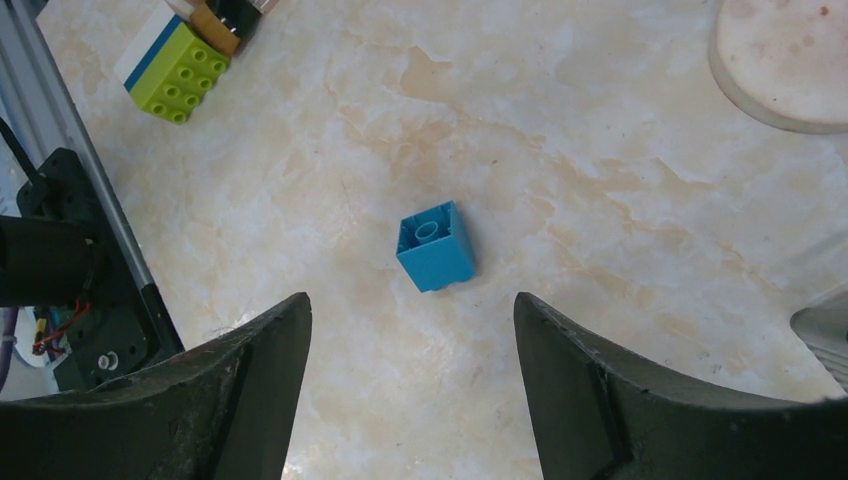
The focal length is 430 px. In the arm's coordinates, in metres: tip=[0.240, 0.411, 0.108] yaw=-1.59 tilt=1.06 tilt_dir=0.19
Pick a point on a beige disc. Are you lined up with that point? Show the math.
Beige disc: pixel (778, 44)
Spot straight below the gripper: (472, 305)
Offset right in the image ≈ 0.140 m
Offset up in the image ≈ 0.111 m
Image right, in the arm's axes = (cos(yaw), sin(yaw)) = (cos(-1.59), sin(-1.59)) = (-0.019, -1.000)
Image up, in the arm's axes = (-sin(yaw), cos(yaw)) = (1.000, -0.019)
Move = offset right · image right + offset up · image up = 0.140 · (-0.019, -1.000) + 0.111 · (1.000, -0.019) = (0.108, -0.142) m
New position = tip + move = (0.240, 0.411) + (0.108, -0.142) = (0.348, 0.269) m
Length of the move = √(0.108² + (-0.142)²) = 0.178 m
Lined up (within 0.02 m)? 0.178 ≥ 0.02, so no
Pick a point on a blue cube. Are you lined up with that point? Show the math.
Blue cube: pixel (434, 245)
Spot straight below the gripper: (472, 305)
Offset right in the image ≈ -0.012 m
Offset up in the image ≈ 0.029 m
Image right, in the arm's axes = (cos(yaw), sin(yaw)) = (cos(-1.59), sin(-1.59)) = (-0.019, -1.000)
Image up, in the arm's axes = (-sin(yaw), cos(yaw)) = (1.000, -0.019)
Move = offset right · image right + offset up · image up = -0.012 · (-0.019, -1.000) + 0.029 · (1.000, -0.019) = (0.029, 0.011) m
New position = tip + move = (0.240, 0.411) + (0.029, 0.011) = (0.269, 0.422) m
Length of the move = √(0.029² + 0.011²) = 0.031 m
Lined up (within 0.02 m)? 0.031 ≥ 0.02, so no
